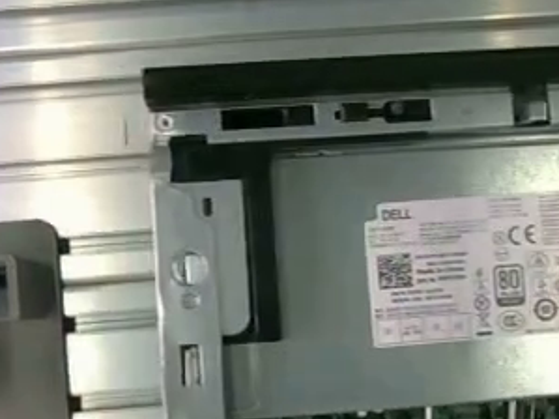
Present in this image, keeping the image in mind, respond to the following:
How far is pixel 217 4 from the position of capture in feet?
1.283

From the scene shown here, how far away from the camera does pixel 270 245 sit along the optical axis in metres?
0.212

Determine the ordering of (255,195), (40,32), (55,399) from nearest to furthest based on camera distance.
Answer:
(255,195) < (55,399) < (40,32)

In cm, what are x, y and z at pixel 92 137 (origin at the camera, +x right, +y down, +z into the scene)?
(-9.6, -3.6, 37.8)

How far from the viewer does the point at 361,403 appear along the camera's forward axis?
0.217 m

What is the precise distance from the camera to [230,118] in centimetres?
21.4

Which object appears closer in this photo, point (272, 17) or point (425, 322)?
point (425, 322)

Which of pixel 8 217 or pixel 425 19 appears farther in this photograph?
pixel 425 19

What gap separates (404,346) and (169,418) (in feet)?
0.237

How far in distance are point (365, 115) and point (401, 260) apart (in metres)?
0.044

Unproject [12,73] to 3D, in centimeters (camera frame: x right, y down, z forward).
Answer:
(-13.7, -6.9, 37.9)

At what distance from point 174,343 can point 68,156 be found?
20.2 centimetres

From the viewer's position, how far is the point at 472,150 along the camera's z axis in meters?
0.227

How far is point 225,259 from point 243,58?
20.4 centimetres

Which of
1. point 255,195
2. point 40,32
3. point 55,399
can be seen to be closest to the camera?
point 255,195

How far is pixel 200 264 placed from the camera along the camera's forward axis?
205mm

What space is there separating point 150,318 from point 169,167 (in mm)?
178

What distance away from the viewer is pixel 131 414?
0.362m

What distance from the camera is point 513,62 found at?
0.218 m

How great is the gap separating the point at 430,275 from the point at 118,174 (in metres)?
0.203

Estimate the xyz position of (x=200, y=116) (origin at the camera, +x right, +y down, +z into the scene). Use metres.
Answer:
(-0.023, -0.026, 0.213)

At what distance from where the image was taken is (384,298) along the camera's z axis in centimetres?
22.1

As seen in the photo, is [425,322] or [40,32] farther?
[40,32]
